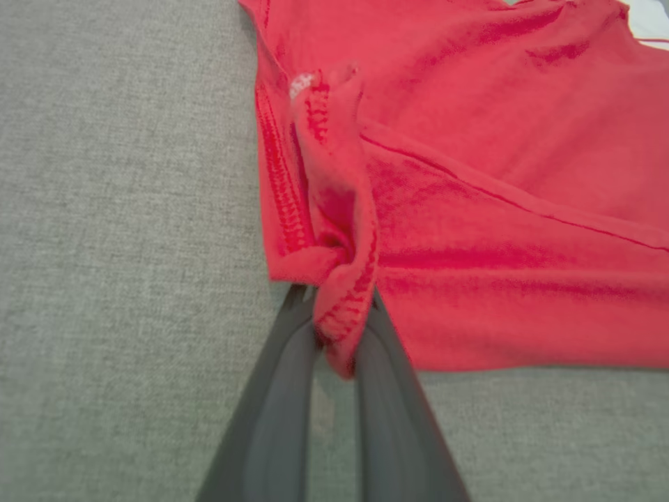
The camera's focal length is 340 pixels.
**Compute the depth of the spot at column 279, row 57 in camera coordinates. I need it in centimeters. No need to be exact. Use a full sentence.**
The spot at column 279, row 57 is at a depth of 15 cm.

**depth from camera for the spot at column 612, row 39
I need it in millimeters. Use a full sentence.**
The spot at column 612, row 39 is at a depth of 210 mm.

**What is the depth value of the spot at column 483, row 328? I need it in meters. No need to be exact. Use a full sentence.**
The spot at column 483, row 328 sits 0.12 m from the camera.

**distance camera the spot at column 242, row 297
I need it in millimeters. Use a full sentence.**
The spot at column 242, row 297 appears at a camera distance of 109 mm.

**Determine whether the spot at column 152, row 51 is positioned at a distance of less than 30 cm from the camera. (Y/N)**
Y

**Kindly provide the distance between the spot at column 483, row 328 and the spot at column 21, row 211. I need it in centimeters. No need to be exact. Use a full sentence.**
The spot at column 21, row 211 lies at a distance from the spot at column 483, row 328 of about 16 cm.

